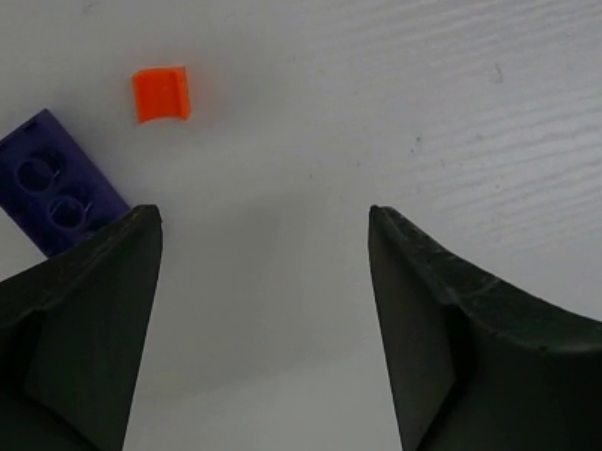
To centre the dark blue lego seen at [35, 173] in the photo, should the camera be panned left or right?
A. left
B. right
A
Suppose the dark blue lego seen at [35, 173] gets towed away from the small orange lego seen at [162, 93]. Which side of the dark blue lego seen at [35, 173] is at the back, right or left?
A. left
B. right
B
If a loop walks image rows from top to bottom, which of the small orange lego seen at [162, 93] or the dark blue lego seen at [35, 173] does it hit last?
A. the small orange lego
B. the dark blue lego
B
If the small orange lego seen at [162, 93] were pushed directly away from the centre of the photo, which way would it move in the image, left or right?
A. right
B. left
B
